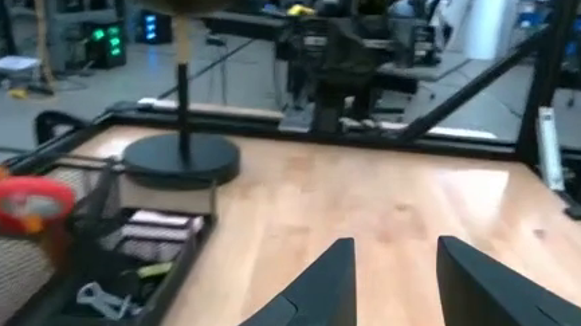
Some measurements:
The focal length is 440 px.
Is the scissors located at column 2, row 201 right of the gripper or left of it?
left
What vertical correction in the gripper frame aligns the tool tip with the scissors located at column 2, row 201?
down 3.8 centimetres
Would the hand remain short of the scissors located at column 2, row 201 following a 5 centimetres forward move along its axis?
yes
